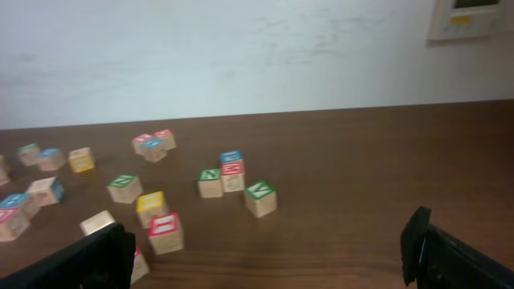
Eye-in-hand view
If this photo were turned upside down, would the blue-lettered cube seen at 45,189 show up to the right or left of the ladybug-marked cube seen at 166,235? right
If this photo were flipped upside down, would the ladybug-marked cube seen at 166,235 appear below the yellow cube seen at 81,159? no
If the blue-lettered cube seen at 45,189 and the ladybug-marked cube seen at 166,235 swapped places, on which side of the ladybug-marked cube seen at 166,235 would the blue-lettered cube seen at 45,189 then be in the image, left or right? right
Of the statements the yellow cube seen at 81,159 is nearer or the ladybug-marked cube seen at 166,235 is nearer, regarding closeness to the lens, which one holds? the ladybug-marked cube is nearer
